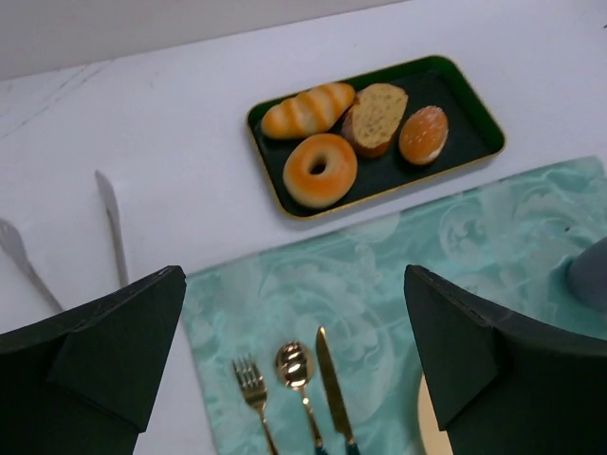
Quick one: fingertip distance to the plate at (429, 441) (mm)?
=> about 295 mm
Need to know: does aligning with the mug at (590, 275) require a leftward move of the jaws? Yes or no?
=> no
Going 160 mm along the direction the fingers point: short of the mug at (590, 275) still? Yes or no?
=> no
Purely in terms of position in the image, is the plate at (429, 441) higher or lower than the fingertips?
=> lower
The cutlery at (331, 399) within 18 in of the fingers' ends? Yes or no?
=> yes
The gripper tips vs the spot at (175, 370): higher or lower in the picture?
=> higher
